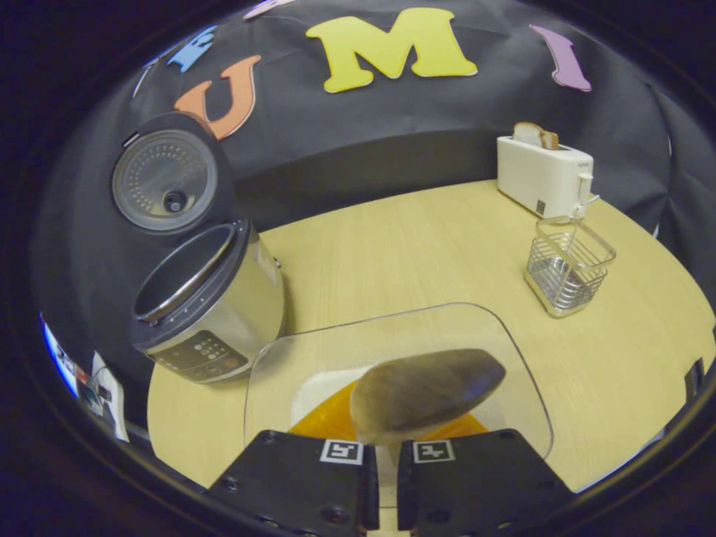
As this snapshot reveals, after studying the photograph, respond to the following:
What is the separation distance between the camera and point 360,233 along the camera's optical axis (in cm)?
51.5

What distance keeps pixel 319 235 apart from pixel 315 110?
34.9 cm

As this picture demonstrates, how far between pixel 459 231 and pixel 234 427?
0.524 m

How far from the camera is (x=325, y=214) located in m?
0.646

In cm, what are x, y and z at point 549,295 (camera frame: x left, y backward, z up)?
(-24.5, -24.6, -3.4)

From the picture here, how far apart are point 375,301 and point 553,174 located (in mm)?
403

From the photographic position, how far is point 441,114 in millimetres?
437

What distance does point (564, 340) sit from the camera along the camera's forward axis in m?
0.207

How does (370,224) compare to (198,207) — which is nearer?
(198,207)

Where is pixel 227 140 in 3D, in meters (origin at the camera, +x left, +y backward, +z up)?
(0.356, -0.501, 0.393)

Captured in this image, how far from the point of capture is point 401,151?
520 mm

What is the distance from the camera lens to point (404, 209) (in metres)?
0.555

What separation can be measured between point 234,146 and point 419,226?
531mm

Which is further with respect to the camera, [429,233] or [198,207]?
[429,233]

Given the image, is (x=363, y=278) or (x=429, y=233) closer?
(x=363, y=278)

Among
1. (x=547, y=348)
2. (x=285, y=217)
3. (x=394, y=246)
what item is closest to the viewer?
(x=547, y=348)

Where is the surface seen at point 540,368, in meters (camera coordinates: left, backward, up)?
(-0.201, -0.195, -0.121)

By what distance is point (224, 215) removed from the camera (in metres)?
0.359

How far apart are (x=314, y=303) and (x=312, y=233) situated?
254 millimetres

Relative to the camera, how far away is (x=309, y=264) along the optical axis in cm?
47.2

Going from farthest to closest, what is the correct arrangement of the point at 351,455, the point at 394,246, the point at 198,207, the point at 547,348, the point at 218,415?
1. the point at 394,246
2. the point at 198,207
3. the point at 218,415
4. the point at 547,348
5. the point at 351,455

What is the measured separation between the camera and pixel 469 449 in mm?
57

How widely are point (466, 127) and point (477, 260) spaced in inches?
15.01
